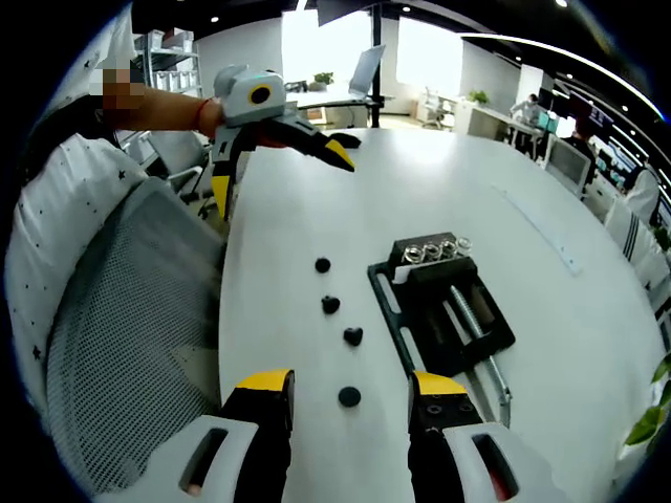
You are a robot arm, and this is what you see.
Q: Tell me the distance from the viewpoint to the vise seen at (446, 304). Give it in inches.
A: 8.0 in
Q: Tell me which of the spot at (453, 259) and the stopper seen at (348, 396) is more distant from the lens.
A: the spot at (453, 259)
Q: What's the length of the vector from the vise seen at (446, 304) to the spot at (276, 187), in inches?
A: 14.3 in
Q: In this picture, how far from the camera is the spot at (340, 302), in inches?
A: 9.0 in
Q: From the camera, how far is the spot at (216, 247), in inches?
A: 11.3 in
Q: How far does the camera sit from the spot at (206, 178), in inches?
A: 46.3 in
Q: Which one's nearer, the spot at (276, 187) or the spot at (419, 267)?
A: the spot at (419, 267)
